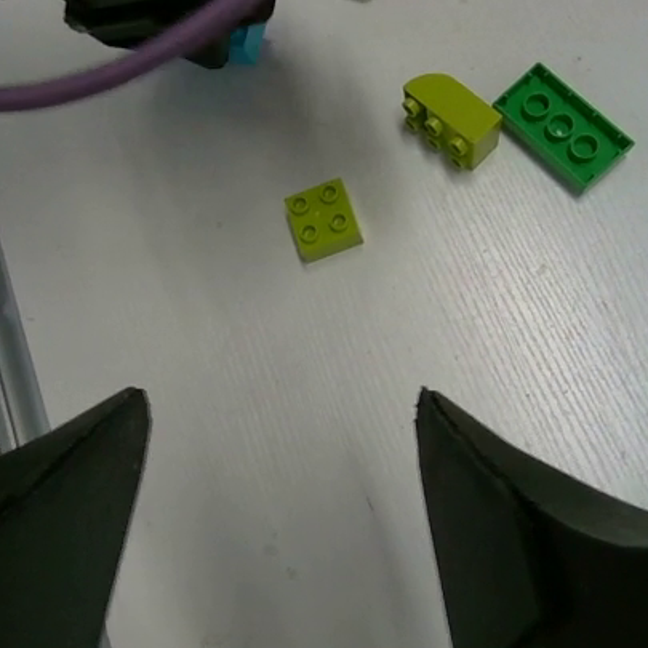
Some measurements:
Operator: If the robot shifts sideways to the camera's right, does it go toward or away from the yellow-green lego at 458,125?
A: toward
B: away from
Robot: A: toward
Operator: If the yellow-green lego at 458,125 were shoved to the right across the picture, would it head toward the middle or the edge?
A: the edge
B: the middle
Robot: A: the edge
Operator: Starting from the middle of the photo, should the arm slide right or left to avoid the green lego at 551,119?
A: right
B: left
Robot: B: left
